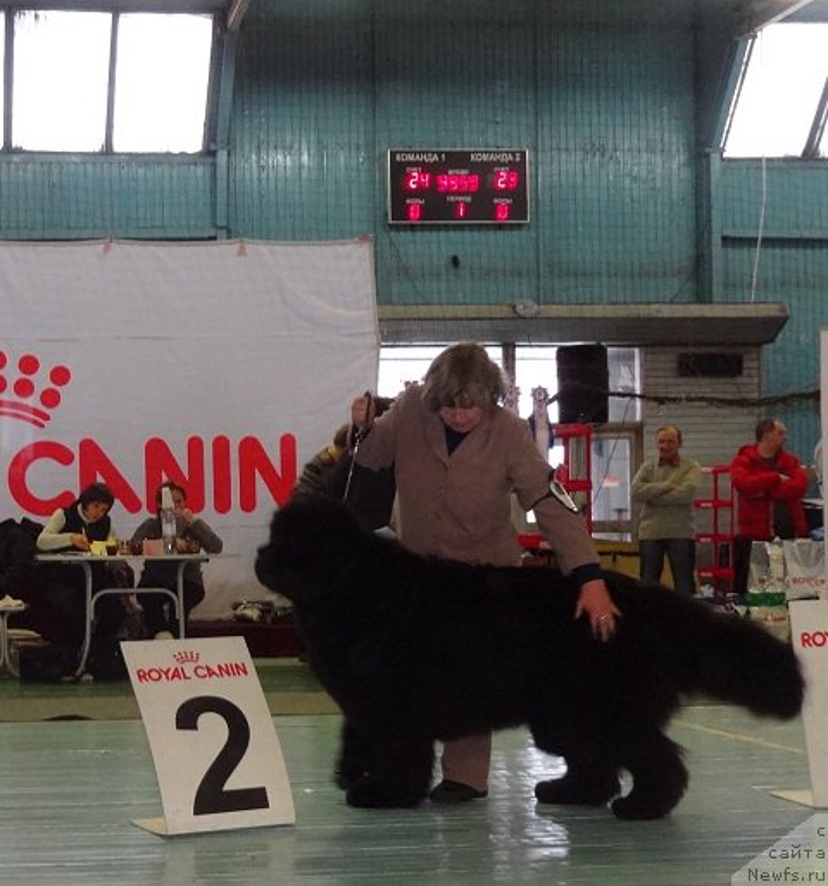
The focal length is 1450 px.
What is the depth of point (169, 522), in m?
8.56
